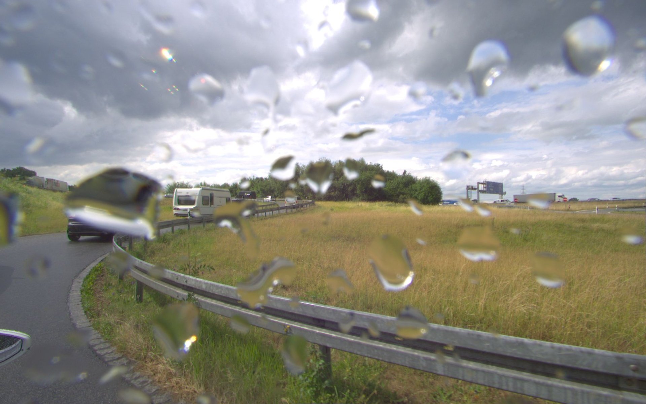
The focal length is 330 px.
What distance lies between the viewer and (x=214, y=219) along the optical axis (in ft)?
74.1

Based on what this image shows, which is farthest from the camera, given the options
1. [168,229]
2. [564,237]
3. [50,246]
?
[564,237]

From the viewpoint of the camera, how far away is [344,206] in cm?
6097

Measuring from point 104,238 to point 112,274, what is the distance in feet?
25.9

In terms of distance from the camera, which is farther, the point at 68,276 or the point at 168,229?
the point at 168,229

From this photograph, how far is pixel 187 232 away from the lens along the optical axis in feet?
51.2

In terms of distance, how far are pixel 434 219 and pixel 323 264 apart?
72.8 ft

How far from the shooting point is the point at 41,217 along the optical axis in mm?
24749

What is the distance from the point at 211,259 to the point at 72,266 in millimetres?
3400

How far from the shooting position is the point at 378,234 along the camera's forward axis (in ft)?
67.1

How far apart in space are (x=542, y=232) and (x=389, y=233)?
9802 millimetres

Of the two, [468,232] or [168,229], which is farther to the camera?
[468,232]

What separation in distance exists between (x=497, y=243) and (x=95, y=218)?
1949 centimetres

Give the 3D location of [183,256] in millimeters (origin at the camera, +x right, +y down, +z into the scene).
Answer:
(-4327, 1443, 10247)

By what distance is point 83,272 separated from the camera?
7.68 meters

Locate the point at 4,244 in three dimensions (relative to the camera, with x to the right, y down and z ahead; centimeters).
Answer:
(-1146, 126, 1185)

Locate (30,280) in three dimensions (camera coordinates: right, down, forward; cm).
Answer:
(-612, 145, 691)

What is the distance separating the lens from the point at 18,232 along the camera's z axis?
15527mm

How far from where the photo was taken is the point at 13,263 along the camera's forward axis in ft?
28.4

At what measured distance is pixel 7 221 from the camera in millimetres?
17350

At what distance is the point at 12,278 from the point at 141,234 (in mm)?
4876

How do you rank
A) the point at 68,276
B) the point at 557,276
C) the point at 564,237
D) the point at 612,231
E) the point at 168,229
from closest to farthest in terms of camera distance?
the point at 68,276, the point at 557,276, the point at 168,229, the point at 564,237, the point at 612,231

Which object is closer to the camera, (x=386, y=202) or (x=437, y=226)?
(x=437, y=226)
